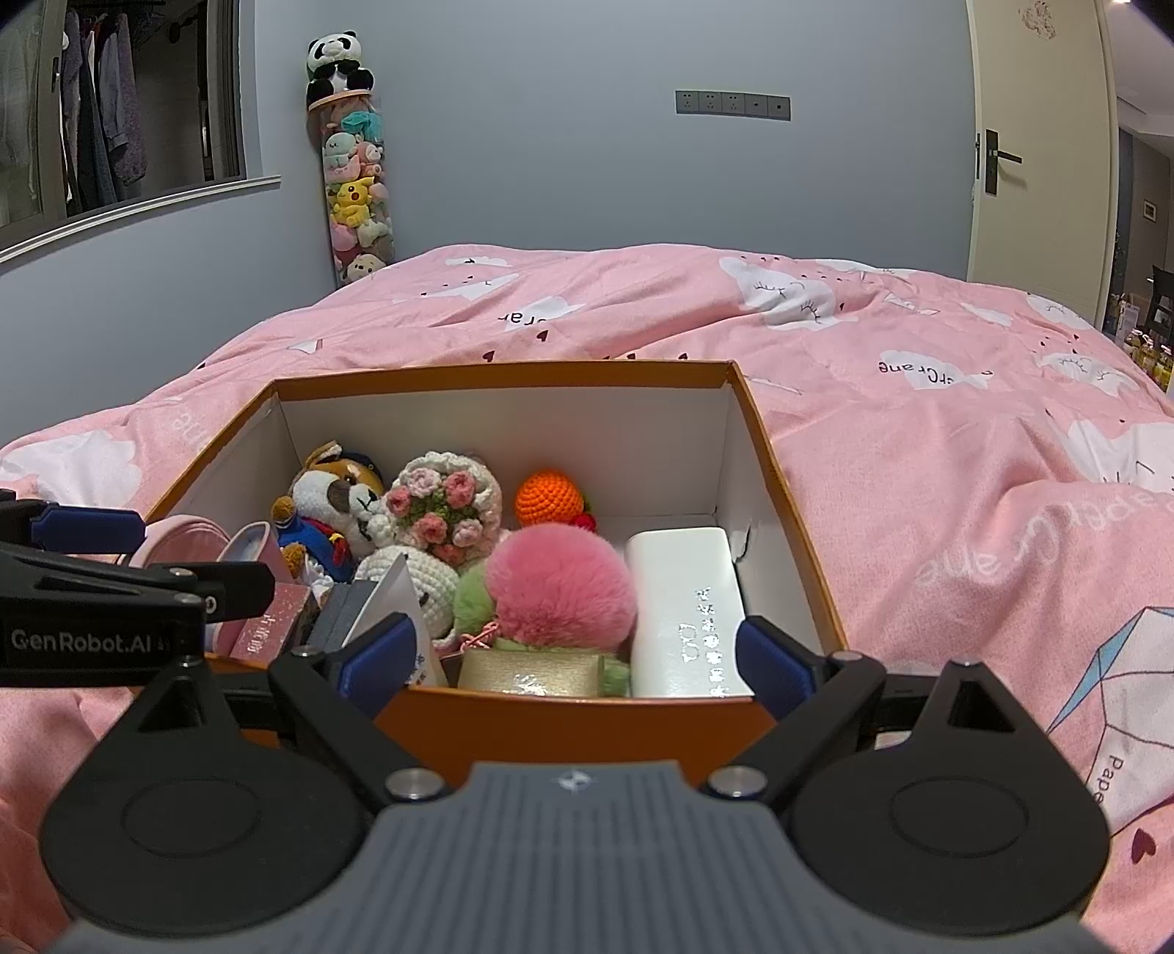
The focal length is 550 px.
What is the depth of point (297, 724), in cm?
7.4
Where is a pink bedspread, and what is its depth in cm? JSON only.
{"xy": [918, 411], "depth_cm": 36.4}
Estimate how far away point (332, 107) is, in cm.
165.7
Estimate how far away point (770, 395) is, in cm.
43.5
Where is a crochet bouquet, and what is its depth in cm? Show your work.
Location: (444, 507)
Edge pixels: (389, 488), (499, 527)
Size in the image = sqrt((499 - 389)^2 + (527 - 488)^2) = 117 px
Physical size ≈ 6.5 cm
Distance from the camera = focal length * physical size / size in the image = 550 * 6.5 / 117 = 30.6 cm
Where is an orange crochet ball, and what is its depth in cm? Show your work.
Location: (549, 499)
Edge pixels: (514, 496), (586, 501)
Size in the image = sqrt((586 - 514)^2 + (501 - 496)^2) = 72 px
Physical size ≈ 4.4 cm
Distance from the camera = focal length * physical size / size in the image = 550 * 4.4 / 72 = 33.6 cm
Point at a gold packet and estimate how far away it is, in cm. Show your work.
Location: (539, 671)
Edge pixels: (461, 670), (602, 676)
Size in the image = sqrt((602 - 461)^2 + (676 - 670)^2) = 141 px
Physical size ≈ 5.9 cm
Distance from the camera = focal length * physical size / size in the image = 550 * 5.9 / 141 = 23.0 cm
